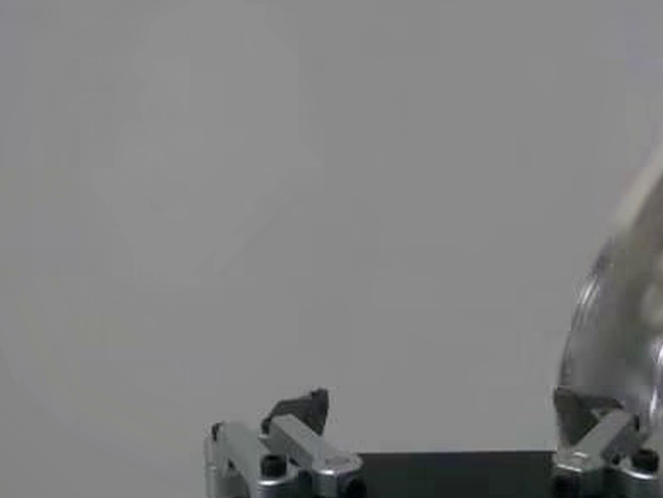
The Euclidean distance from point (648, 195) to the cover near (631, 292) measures 67 millimeters.
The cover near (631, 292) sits 344 millimeters from the camera.
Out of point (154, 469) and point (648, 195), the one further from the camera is point (154, 469).
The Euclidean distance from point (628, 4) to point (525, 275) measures 272 millimeters.
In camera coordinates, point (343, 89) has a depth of 528 millimeters.
